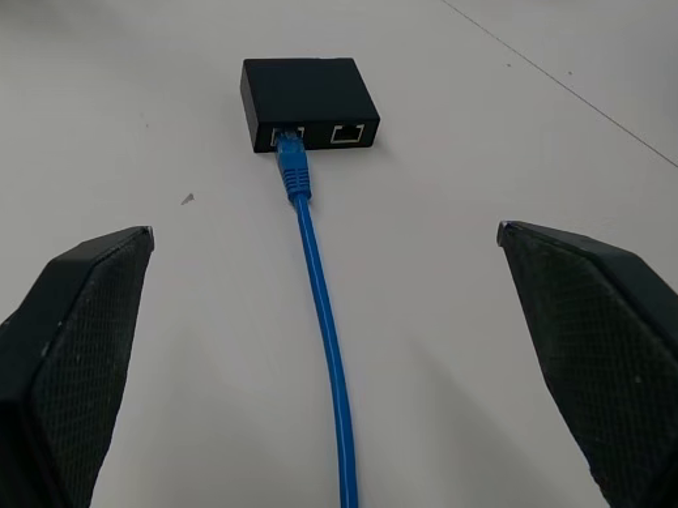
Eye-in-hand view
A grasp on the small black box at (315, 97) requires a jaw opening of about 2 inches.
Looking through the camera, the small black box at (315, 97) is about 9 inches away.
